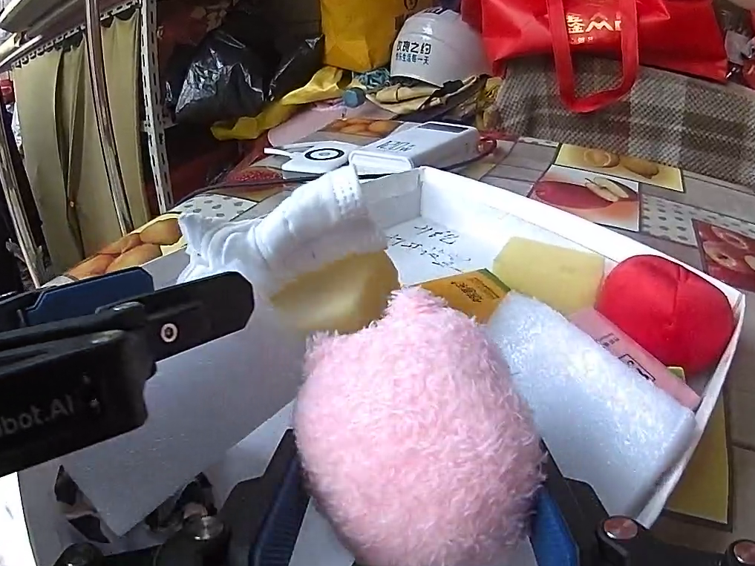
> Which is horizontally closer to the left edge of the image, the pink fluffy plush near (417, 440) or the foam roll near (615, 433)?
the pink fluffy plush
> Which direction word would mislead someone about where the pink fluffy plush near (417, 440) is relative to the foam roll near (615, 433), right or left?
right
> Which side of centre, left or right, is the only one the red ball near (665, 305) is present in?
right
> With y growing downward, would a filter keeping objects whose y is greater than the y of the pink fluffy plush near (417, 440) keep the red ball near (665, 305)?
no
